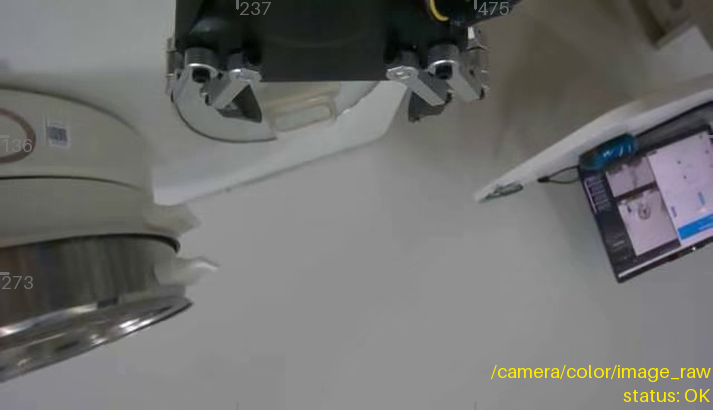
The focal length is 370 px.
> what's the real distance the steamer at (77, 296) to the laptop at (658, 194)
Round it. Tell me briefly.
My estimate is 100 centimetres.
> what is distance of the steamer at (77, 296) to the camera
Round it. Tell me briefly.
Looks like 28 centimetres.
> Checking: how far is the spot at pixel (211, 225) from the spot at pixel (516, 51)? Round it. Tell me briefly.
Around 85 centimetres.
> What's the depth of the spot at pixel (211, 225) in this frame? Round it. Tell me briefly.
Its depth is about 72 centimetres.
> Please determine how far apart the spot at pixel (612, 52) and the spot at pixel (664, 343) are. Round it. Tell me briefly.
Best guess: 74 centimetres.
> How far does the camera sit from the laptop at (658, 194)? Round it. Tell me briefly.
Roughly 77 centimetres from the viewpoint.
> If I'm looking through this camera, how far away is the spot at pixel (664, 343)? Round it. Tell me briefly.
It's roughly 81 centimetres from the lens.
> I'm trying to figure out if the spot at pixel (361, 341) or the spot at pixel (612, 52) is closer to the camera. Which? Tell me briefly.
Looks like the spot at pixel (361, 341).
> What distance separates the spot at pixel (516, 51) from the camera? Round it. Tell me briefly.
I'd say 94 centimetres.
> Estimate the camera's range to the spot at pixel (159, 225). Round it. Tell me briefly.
38 centimetres from the camera.
